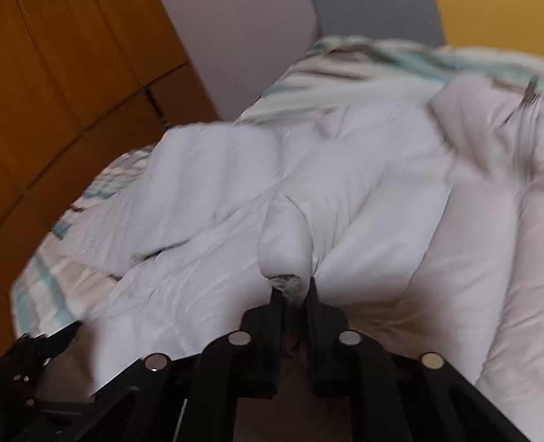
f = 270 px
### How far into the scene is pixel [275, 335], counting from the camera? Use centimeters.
Estimated at 8.3 cm.

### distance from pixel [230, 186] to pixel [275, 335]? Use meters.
Just about 0.142 m.

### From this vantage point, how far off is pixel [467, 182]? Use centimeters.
The camera is 13.5 cm from pixel [467, 182].

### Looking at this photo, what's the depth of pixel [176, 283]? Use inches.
Somewhere near 6.7 in.

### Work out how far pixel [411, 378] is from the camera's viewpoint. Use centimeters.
Somewhere near 6.2 cm.

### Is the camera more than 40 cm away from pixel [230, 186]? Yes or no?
No.

